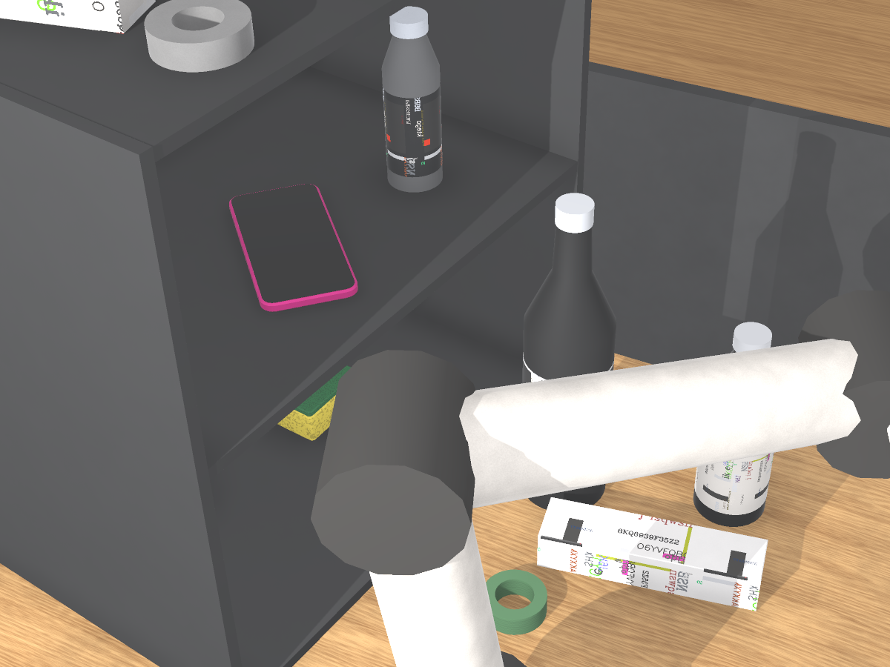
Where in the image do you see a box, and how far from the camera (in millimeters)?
[652, 553], 1185 millimeters

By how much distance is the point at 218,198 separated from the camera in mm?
1207

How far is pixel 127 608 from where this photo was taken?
3.707ft

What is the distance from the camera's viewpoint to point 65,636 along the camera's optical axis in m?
1.178

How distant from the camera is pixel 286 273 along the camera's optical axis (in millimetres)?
1111

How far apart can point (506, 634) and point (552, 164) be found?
397 mm

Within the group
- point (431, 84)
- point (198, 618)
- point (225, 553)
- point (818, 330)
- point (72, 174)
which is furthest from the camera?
point (225, 553)

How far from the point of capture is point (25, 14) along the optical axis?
0.918 meters

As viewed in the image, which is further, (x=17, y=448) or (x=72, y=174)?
(x=17, y=448)

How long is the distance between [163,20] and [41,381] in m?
0.282

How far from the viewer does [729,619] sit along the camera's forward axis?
1178 millimetres

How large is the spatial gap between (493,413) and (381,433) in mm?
74

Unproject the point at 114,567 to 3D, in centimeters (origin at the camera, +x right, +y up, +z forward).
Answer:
(-25.2, -17.8, 110.3)

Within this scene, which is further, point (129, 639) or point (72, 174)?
point (129, 639)

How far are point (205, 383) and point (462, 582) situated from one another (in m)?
0.280

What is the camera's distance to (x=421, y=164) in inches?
46.95

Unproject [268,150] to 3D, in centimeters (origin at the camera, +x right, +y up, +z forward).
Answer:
(-15.5, 16.0, 126.6)

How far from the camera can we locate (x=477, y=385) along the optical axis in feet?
4.573
